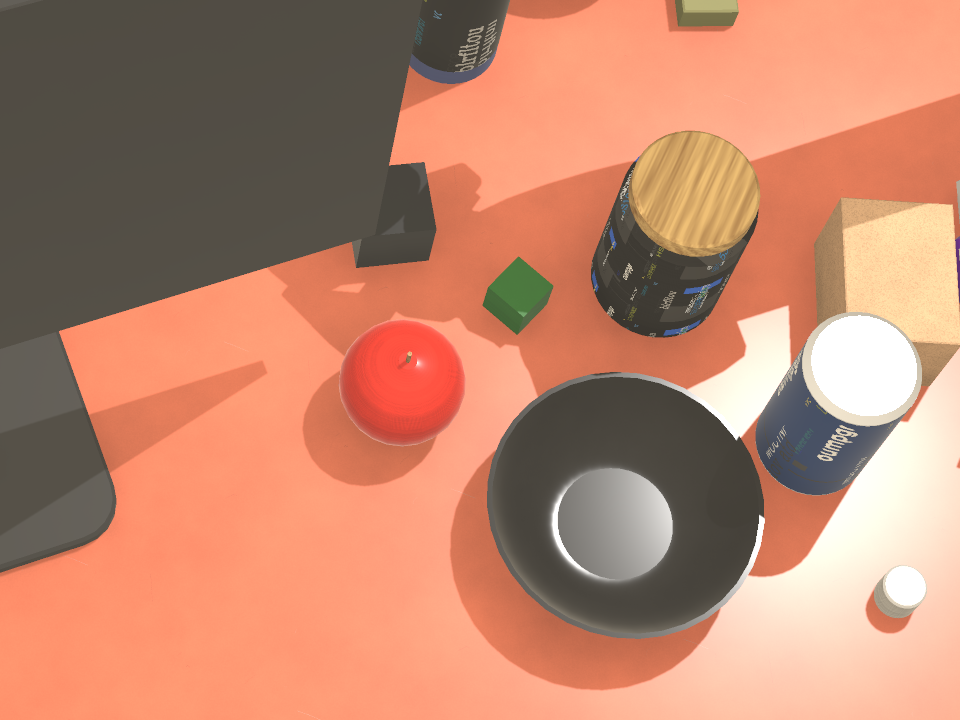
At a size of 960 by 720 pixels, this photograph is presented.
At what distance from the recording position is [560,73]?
5.100 ft

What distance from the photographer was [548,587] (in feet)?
4.630

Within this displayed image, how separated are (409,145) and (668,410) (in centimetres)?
22.8

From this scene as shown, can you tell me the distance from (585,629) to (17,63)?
19.19 inches

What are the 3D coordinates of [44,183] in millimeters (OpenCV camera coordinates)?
(-199, -81, 1170)

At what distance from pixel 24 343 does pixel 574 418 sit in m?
0.312

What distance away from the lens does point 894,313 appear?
144.7cm

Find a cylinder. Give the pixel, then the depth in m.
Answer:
(900,591), 1.432 m

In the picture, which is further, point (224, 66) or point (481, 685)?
point (481, 685)

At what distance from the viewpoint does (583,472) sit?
4.771 feet

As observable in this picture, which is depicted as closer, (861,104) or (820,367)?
(820,367)

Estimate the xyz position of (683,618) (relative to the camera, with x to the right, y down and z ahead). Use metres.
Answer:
(0.111, 0.141, 1.399)

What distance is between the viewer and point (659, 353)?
1492 mm

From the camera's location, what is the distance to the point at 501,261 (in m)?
1.502

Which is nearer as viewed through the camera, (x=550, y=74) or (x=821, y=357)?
(x=821, y=357)

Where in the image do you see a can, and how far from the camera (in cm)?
[838,403], 136.0 cm

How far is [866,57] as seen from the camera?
1585 mm

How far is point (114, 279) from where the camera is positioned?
129.9cm
